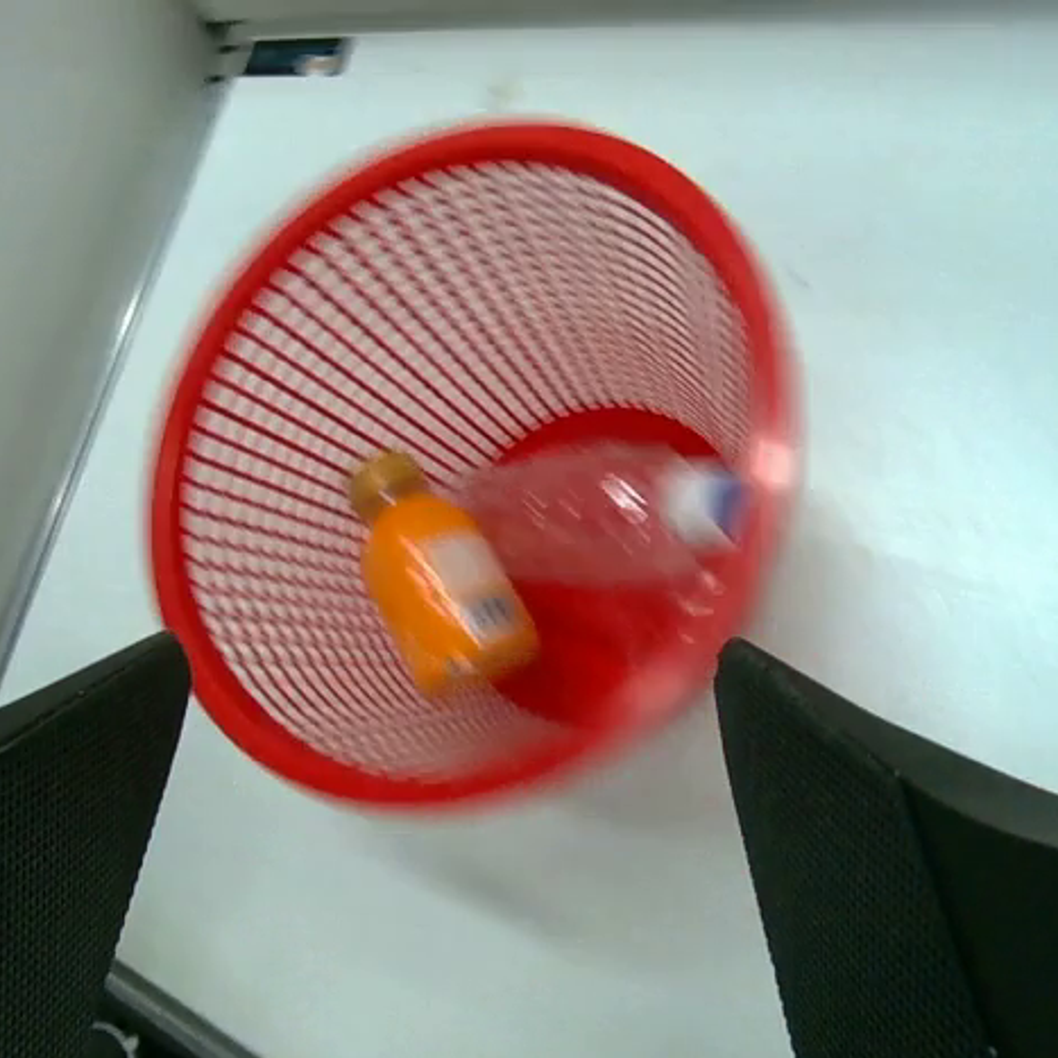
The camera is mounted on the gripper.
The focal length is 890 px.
The orange-filled bottle width in m? Tell me briefly.

The orange-filled bottle: about 0.059 metres.

Let me know the depth of the orange-filled bottle. Report lengths in m. Answer in a sentence.

The depth is 0.398 metres.

